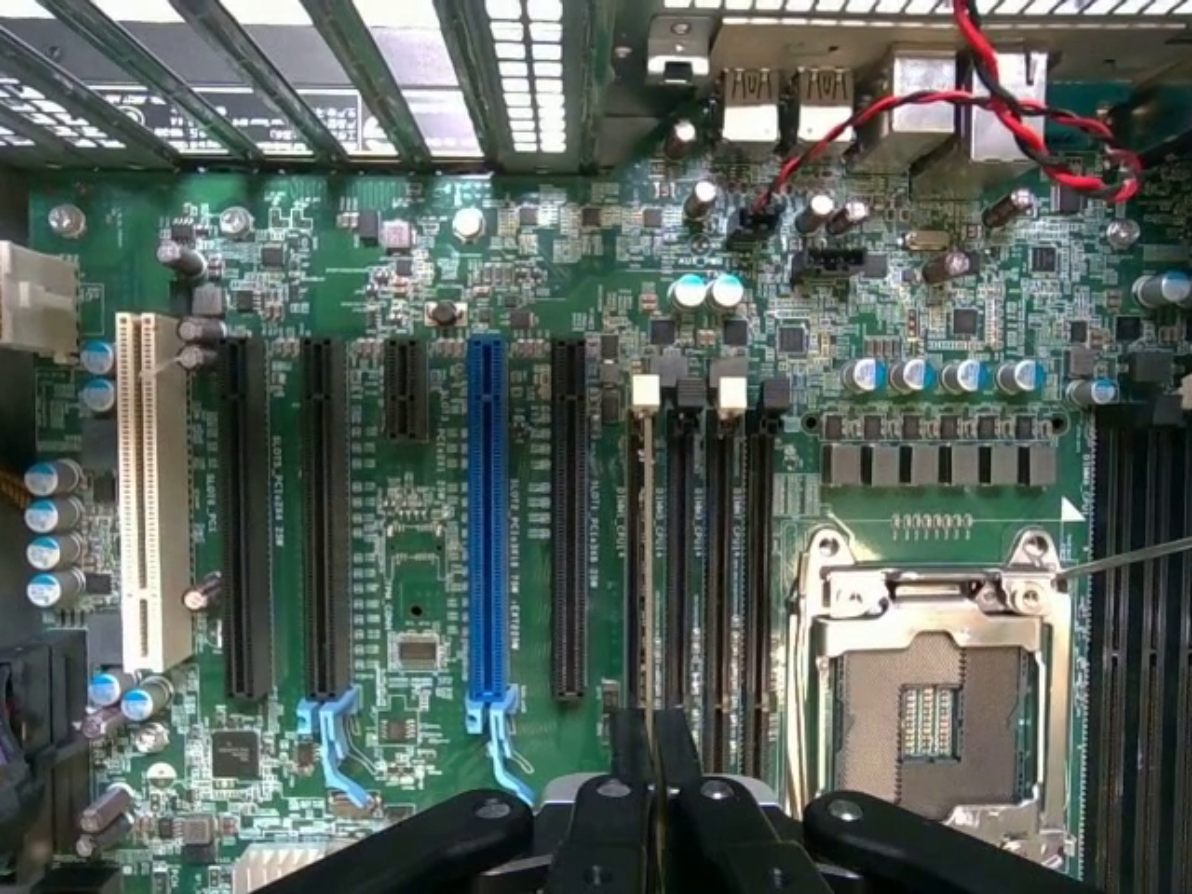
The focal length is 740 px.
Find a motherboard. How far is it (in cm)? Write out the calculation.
Pixel: (433, 474)
Opposite edges: (35, 533), (1093, 509)
Size in the image = sqrt((1093 - 35)^2 + (533 - 509)^2) = 1058 px
True size: about 27.5 cm
Depth = focal length * true size / size in the image = 740 * 27.5 / 1058 = 19.2 cm
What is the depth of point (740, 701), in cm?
19.3
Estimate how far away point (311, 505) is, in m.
0.187
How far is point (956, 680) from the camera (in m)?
0.193
